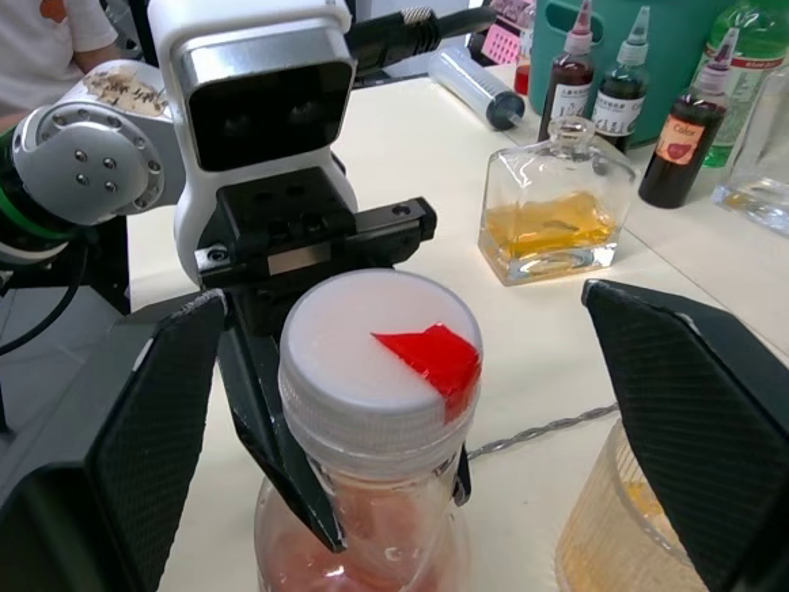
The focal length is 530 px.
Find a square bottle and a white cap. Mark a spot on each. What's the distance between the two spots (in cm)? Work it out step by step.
Square bottle: at (556, 207), depth ≈ 37.6 cm
White cap: at (376, 356), depth ≈ 9.0 cm
Difference in the image plane ≈ 15.0 cm
Depth difference = 37.6 − 9.0 = 28.6 cm
Total distance = √(difference in the image plane² + depth difference²) = √(15.0² + 28.6²) = 32.3 cm
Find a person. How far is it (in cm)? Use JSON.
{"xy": [0, 22], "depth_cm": 86.7}
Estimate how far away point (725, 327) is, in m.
0.07
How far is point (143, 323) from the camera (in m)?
0.08
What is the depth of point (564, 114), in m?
0.49
